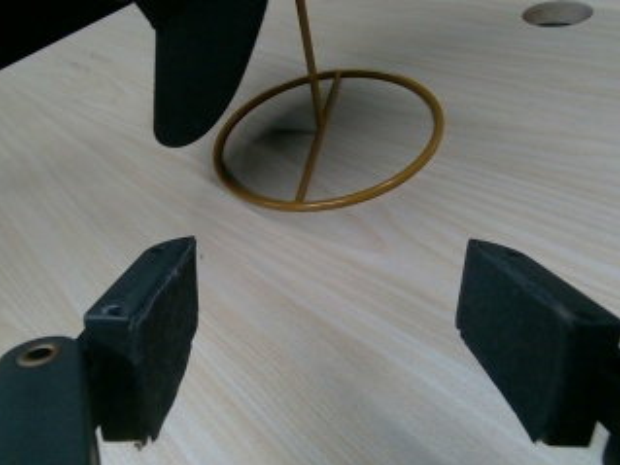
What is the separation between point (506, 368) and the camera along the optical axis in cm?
8.5

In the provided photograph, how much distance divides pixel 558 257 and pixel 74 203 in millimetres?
306

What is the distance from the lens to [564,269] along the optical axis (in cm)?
19.5

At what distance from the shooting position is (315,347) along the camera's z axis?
190 mm

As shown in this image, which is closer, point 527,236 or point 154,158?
point 527,236

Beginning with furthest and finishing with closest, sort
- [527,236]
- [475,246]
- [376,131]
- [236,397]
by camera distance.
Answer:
1. [376,131]
2. [527,236]
3. [236,397]
4. [475,246]

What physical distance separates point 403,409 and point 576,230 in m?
0.121

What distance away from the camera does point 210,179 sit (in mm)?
287

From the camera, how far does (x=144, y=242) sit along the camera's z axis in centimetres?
25.8

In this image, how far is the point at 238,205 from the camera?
26.4 centimetres

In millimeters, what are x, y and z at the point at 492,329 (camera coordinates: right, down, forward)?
(38, 20, 90)

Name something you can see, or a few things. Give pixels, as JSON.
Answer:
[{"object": "gold wire stand", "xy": [329, 137]}]

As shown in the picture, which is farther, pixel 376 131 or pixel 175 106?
pixel 376 131

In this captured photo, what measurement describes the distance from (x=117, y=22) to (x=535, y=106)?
0.550 meters

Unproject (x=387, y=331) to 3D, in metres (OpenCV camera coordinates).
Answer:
(0.034, 0.044, 0.190)

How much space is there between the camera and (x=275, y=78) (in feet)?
1.204

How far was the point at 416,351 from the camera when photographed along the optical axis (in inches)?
7.13

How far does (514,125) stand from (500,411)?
0.179 m
